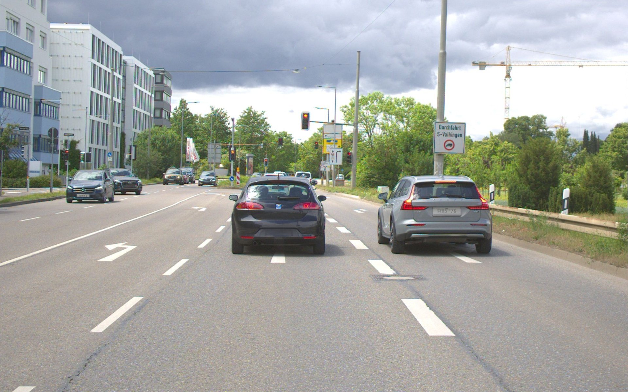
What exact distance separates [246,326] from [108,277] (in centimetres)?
547

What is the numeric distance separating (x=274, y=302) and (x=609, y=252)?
6.74m

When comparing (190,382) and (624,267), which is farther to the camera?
(624,267)

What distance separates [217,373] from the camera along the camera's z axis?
8.55m

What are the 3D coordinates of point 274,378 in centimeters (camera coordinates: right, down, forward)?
(-28, 140, 844)

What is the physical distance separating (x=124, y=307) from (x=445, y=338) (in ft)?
12.8

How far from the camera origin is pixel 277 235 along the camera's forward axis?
63.7ft

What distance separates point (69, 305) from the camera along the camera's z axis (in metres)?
12.6

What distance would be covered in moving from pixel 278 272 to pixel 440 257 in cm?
416

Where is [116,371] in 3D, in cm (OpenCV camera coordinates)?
(-149, 136, 856)

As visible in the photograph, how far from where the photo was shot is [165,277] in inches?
631

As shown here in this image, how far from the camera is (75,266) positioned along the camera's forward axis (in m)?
17.6

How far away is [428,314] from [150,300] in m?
3.32

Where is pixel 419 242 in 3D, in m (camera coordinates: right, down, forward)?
(1.97, 0.93, 20.54)

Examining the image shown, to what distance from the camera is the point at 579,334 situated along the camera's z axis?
1067 cm

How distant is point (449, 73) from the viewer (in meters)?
44.4

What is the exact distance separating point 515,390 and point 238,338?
309 centimetres

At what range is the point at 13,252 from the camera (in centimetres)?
2038

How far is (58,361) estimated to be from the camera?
8997mm

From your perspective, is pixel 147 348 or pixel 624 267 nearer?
pixel 147 348

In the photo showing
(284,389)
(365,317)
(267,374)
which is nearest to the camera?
(284,389)

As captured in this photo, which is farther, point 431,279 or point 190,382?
point 431,279

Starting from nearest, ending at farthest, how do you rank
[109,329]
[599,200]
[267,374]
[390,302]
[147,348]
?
[267,374] < [147,348] < [109,329] < [390,302] < [599,200]
